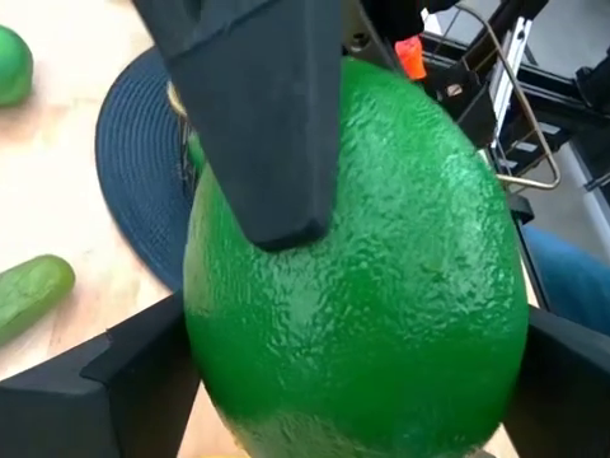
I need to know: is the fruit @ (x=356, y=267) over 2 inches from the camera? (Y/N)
Y.
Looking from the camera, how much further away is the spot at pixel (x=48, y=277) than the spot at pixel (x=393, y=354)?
6.7 inches.
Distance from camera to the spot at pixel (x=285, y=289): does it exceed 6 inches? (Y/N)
N.
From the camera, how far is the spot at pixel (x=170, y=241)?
12.0 inches.
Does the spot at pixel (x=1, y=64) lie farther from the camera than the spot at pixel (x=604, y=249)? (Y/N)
N.
